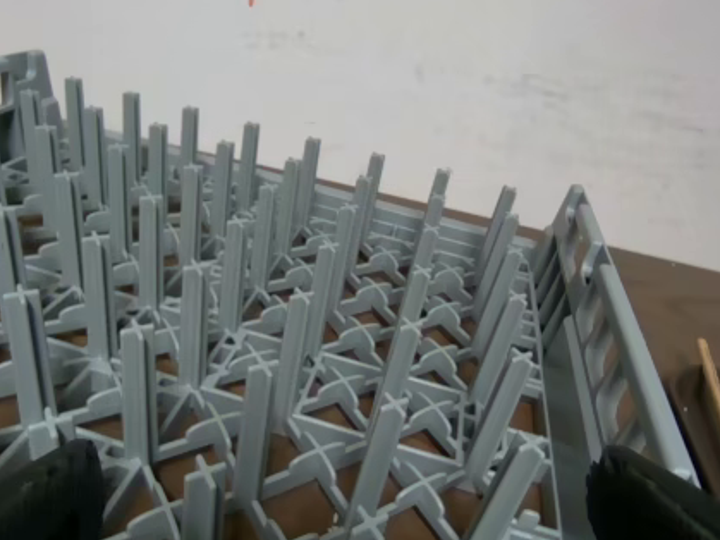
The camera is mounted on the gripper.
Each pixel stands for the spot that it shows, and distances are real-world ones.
The spot at pixel (628, 291) and the spot at pixel (655, 193) sit about 12.3 centimetres from each other.
The spot at pixel (408, 472) and the spot at pixel (636, 387) sit about 11.8 centimetres from each other.
The spot at pixel (79, 73) and the spot at pixel (396, 114) sit about 35.0 centimetres from each other.
From where the picture was taken, the spot at pixel (79, 73) is about 60.4 centimetres away.
The z-distance from the camera to the spot at pixel (26, 528) is 7.2 centimetres.
The spot at pixel (408, 472) has a depth from the camera of 28.9 centimetres.
